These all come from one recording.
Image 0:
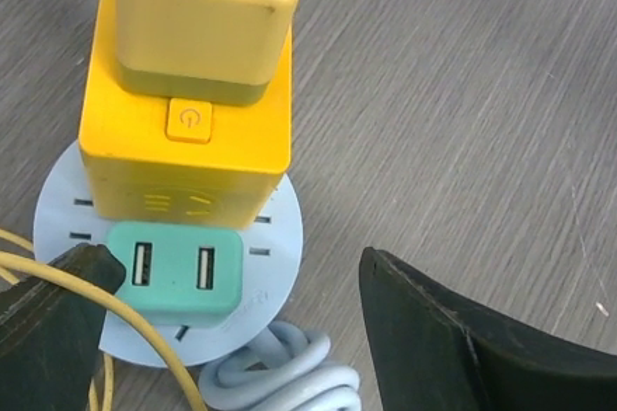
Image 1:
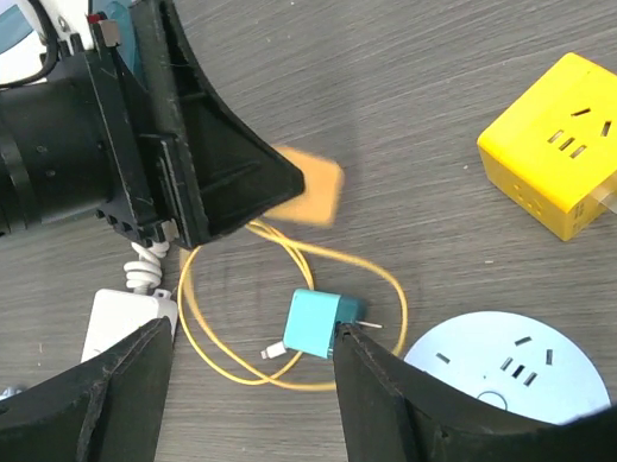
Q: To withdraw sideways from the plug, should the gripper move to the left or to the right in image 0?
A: right
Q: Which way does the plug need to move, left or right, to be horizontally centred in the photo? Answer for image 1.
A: left
